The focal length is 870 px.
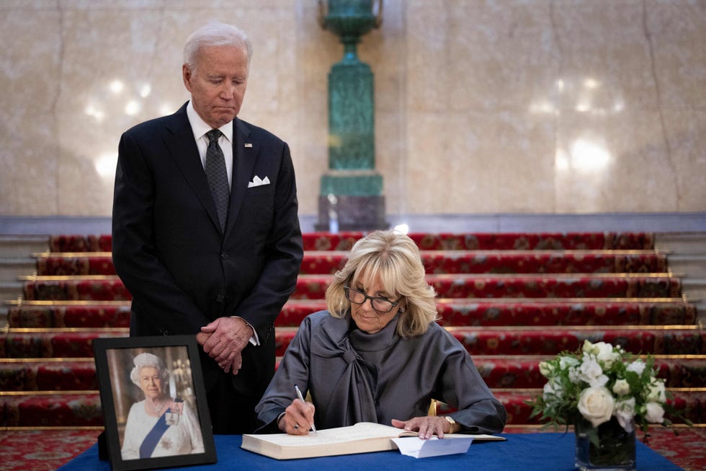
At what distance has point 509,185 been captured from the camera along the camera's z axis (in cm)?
888

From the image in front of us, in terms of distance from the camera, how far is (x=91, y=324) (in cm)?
632

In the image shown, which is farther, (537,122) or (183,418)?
(537,122)

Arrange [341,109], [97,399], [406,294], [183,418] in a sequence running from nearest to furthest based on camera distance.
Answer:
[183,418] → [406,294] → [97,399] → [341,109]

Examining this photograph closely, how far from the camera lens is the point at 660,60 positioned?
870cm

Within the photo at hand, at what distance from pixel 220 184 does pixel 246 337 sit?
49 cm

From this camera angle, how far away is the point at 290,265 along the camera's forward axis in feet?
9.07

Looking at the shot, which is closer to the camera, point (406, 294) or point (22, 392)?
point (406, 294)

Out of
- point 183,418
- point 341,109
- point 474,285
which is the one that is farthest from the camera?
point 341,109

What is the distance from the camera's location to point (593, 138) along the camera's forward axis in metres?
8.78

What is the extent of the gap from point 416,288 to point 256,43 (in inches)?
259

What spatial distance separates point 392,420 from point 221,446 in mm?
488

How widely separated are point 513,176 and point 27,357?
5.04 meters

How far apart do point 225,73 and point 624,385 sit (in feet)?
4.64

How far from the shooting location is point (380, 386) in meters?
2.66

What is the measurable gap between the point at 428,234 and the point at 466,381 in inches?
188

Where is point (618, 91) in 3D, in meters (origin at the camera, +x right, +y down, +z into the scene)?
(2.68, -1.45, 8.73)

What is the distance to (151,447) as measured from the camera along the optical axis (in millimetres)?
1977

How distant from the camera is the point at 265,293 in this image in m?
2.67

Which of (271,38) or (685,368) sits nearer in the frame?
(685,368)

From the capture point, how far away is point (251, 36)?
877 centimetres

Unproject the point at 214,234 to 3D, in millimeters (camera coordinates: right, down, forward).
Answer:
(-429, -4, 2678)

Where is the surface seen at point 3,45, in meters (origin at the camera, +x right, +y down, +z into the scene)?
(-3.47, -1.88, 8.59)
